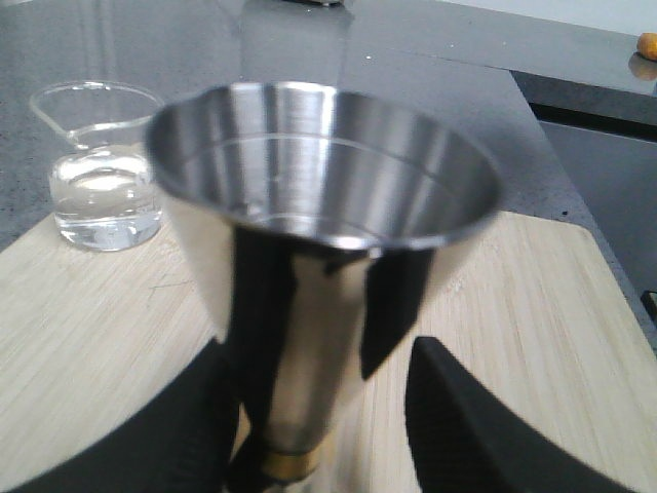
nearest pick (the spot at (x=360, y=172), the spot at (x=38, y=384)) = spot at (x=360, y=172)
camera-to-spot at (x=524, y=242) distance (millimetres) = 283
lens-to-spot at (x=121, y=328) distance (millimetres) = 189
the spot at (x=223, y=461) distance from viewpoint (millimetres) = 94
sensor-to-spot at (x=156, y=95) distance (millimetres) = 417
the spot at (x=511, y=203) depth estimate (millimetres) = 364
